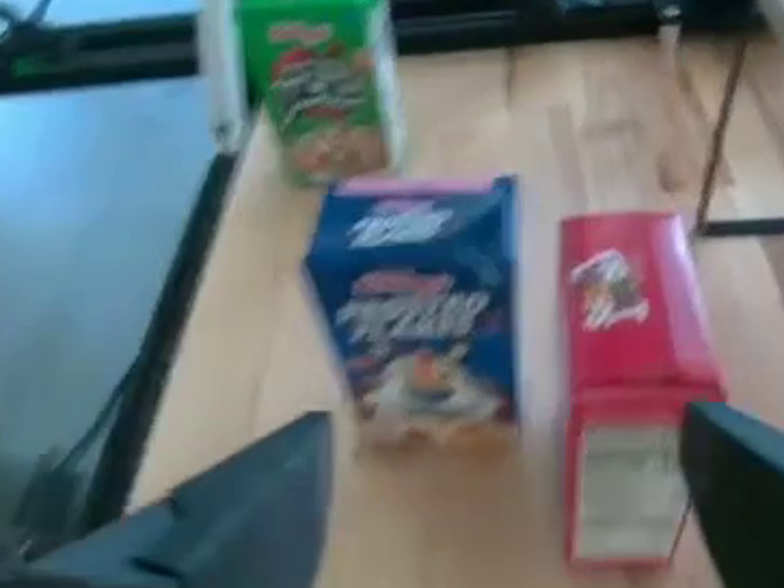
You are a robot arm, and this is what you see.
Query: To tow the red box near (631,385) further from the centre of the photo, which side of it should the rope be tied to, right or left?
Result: Right.
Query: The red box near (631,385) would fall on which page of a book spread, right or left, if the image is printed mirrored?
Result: Left.
